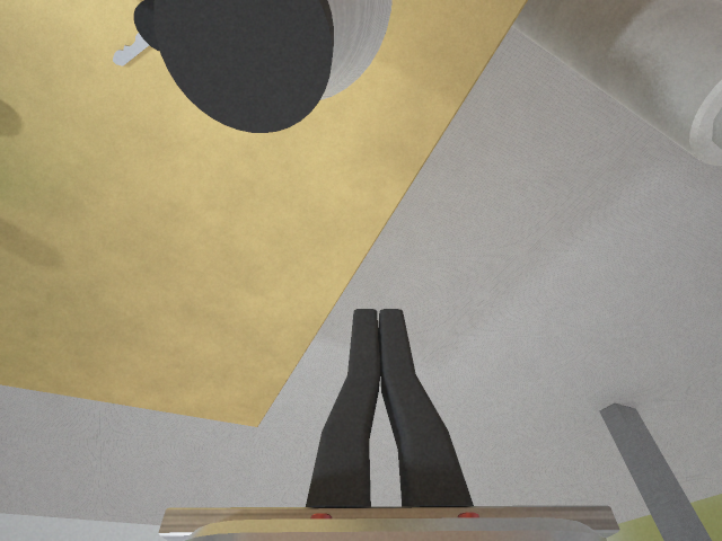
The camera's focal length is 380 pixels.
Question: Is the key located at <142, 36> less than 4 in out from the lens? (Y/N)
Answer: N

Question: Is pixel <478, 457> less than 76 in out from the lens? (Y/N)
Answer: N

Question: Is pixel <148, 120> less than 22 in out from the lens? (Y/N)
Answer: Y

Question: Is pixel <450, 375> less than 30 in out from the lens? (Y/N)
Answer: N

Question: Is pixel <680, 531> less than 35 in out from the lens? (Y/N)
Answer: N

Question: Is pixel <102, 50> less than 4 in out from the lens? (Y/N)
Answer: N

